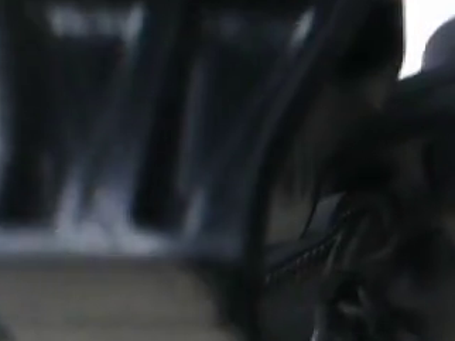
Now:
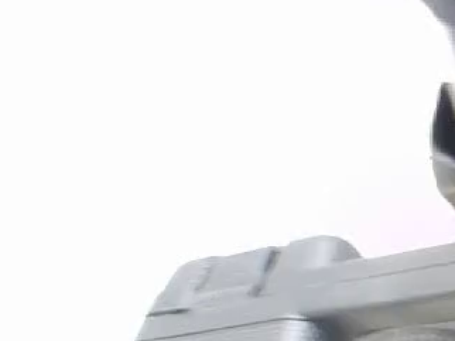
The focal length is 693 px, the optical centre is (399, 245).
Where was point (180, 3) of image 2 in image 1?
out of view
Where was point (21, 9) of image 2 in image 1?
out of view
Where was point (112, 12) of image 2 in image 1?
out of view
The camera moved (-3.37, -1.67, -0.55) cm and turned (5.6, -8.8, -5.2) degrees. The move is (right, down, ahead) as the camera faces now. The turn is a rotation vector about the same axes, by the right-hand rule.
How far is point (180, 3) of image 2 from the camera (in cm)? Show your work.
In image 1: out of view, so can't triangulate
Depth by eye ≈ 44.6 cm
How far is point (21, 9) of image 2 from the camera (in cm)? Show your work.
In image 1: out of view, so can't triangulate
Depth by eye ≈ 36.9 cm
